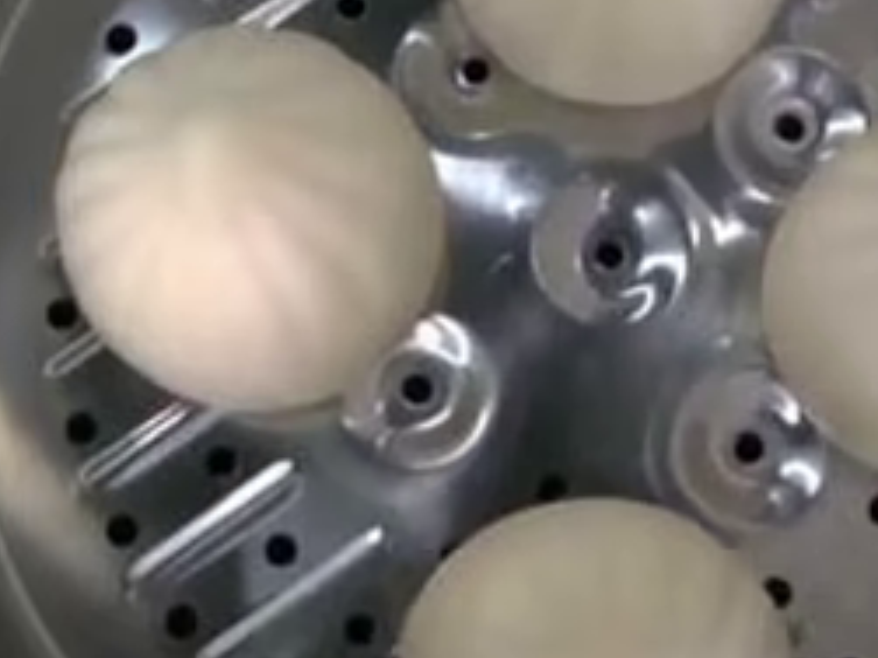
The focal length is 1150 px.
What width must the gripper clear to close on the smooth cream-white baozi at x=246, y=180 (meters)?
roughly 0.072 m
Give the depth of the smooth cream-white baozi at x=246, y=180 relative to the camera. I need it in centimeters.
roughly 21.0 cm
